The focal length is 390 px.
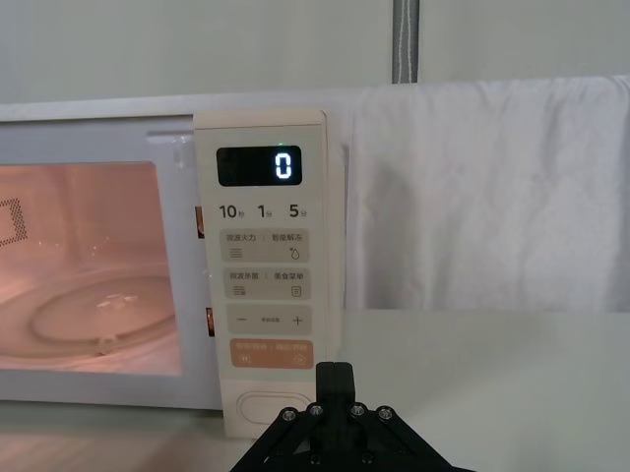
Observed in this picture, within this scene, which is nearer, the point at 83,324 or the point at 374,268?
the point at 83,324

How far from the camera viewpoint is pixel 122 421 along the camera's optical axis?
33.0cm

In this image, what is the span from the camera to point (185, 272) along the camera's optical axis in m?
0.26

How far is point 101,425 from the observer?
325 mm

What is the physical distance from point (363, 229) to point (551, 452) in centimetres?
36.7

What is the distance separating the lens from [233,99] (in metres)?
0.57

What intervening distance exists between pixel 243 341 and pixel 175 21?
2.070ft

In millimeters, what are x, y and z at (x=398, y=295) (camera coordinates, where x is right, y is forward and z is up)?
(133, 616, -91)

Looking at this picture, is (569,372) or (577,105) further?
(577,105)

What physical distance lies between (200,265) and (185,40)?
1.877ft

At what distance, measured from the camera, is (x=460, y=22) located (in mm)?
597

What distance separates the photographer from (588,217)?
0.56 m

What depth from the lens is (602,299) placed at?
582 mm

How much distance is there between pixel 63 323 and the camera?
40.4cm

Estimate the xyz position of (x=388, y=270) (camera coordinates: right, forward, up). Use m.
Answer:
(0.116, 0.609, -0.052)

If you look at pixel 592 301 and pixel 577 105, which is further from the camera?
pixel 592 301

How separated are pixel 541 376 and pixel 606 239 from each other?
301 mm
